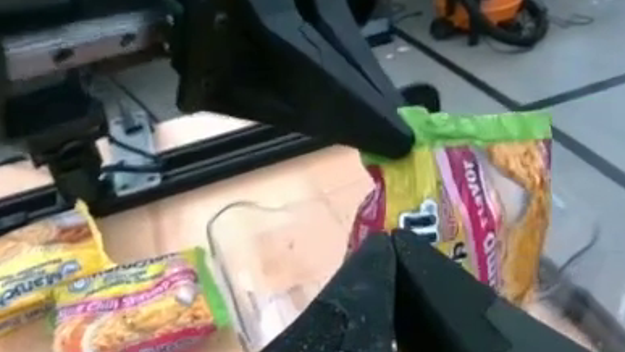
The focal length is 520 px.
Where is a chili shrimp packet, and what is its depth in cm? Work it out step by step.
Position in the image: (141, 310)
Edge pixels: (56, 333), (219, 293)
Apparent size = √((219 - 56)² + (333 - 293)²) = 168 px
Real size ≈ 13.1 cm
Distance from the camera = focal length · real size / apparent size = 520 · 13.1 / 168 = 40.5 cm
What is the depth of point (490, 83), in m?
2.518
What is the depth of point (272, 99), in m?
0.180
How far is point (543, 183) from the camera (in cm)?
18.5
